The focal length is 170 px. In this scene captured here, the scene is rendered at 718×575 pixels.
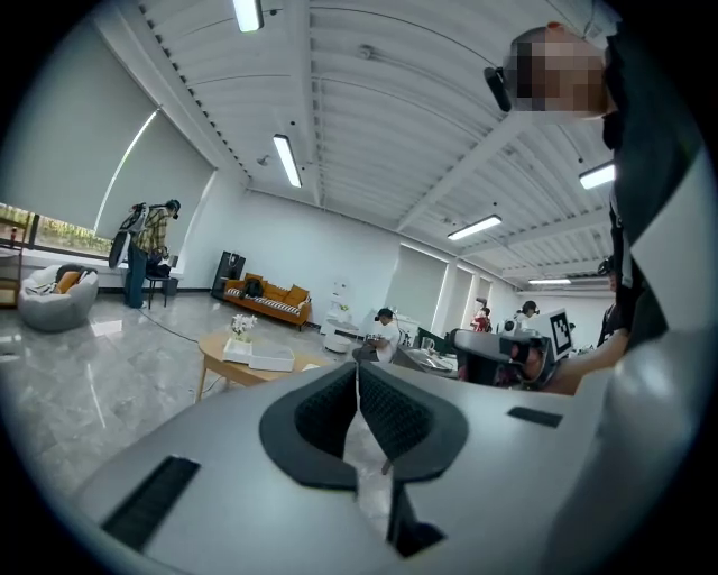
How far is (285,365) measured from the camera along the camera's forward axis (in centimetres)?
93.5

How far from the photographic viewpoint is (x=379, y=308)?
400.9cm

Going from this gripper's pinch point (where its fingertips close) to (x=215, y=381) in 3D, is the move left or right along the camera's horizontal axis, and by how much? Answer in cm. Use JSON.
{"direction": "left", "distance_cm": 123.0}

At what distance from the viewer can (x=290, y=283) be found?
3.749m

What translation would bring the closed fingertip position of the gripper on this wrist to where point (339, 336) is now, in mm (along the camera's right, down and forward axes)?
(-333, 949, 2898)

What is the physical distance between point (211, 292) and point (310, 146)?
3561 mm

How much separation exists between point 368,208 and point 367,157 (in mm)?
1535

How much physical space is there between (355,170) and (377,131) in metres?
0.893

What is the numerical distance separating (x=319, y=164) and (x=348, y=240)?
1.829m

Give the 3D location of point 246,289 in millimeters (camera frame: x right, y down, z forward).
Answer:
(-2150, 146, 2947)

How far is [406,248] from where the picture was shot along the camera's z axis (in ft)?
13.925

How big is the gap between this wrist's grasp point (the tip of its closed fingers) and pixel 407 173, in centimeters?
282.4

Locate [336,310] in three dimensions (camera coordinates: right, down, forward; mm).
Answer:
(-454, 620, 3591)

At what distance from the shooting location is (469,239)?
3537 millimetres

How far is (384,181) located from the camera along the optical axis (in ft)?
8.516

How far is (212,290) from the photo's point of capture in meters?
3.121

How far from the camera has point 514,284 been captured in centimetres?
461.6

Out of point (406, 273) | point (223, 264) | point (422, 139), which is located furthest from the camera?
point (406, 273)

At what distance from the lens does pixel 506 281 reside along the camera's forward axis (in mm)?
4704

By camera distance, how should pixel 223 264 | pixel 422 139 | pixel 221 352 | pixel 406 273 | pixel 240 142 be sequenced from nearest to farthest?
pixel 221 352, pixel 422 139, pixel 240 142, pixel 223 264, pixel 406 273

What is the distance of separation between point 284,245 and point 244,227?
1.184 meters

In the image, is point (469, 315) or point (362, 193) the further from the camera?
point (469, 315)

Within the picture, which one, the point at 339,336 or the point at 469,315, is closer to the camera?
the point at 339,336

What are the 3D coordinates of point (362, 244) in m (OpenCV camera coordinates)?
(0.140, -0.904, 4.011)

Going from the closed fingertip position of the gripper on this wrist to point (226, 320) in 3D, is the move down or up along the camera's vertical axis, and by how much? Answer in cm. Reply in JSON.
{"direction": "down", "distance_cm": 58.1}

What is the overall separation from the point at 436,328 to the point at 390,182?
374.4cm
